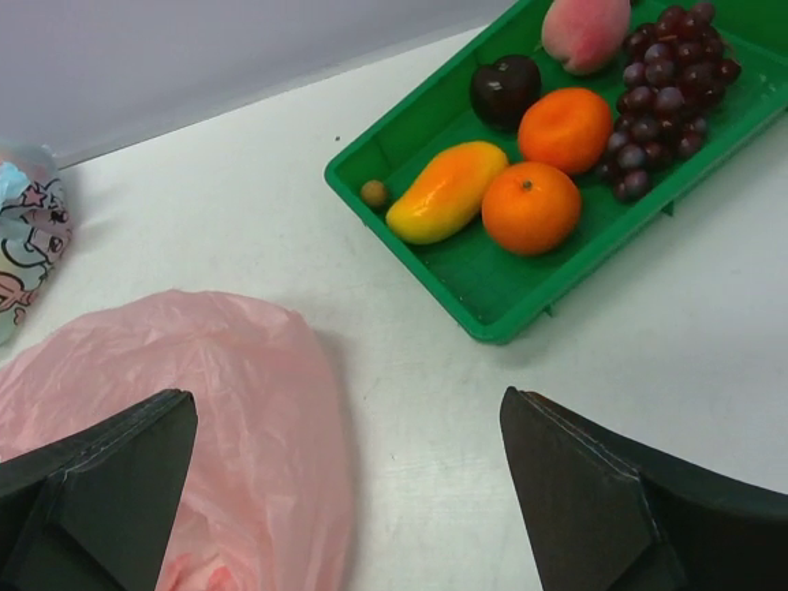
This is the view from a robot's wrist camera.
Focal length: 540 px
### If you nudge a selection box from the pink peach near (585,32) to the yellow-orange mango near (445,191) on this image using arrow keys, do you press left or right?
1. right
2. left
2

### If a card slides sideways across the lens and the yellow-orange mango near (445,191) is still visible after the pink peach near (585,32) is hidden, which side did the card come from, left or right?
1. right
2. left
1

